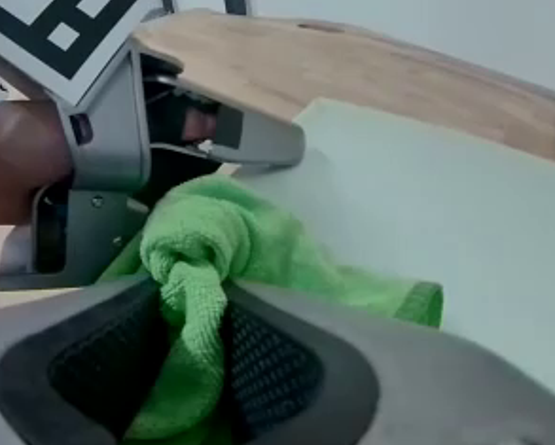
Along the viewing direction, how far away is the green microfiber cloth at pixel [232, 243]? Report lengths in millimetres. ~110 millimetres
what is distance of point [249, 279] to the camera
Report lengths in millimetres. ~121 millimetres
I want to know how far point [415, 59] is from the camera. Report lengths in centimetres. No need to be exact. ~41 centimetres
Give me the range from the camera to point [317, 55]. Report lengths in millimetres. ~436 millimetres
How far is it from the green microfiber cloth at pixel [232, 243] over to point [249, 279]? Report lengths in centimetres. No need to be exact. ~2 centimetres
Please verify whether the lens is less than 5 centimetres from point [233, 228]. no
